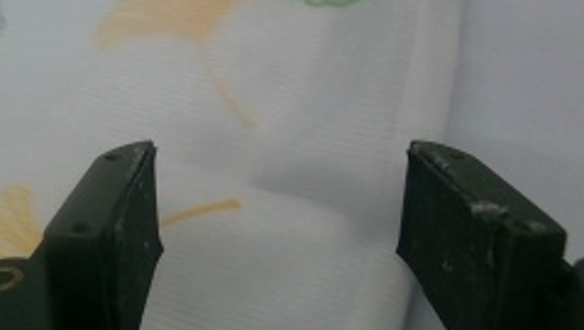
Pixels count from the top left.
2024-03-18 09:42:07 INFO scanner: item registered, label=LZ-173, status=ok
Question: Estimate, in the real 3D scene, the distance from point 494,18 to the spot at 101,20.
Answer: Around 103 millimeters, point to point.

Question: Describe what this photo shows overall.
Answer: Two dark gripper fingers reach in from the lower left and lower right over a pale, softly creased surface. The surface has faint yellow, orange and green plant-like prints, and a plain pale area lies along the right side.

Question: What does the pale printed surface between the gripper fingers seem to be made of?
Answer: Thin cloth or a similar soft material

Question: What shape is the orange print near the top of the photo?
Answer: Like a fan-shaped leaf

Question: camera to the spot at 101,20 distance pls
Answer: I'd estimate 142 millimeters.

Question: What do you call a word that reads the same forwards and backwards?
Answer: A palindrome

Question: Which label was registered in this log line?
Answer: The label registered was LZ-173.

